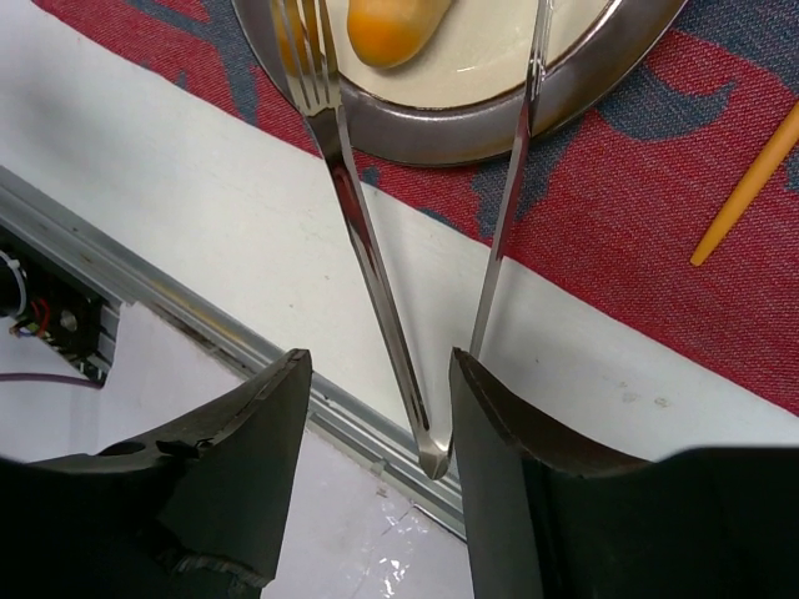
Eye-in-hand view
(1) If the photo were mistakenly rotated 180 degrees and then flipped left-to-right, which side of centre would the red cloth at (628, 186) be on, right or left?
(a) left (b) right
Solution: b
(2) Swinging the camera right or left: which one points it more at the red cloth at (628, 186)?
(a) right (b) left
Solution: a
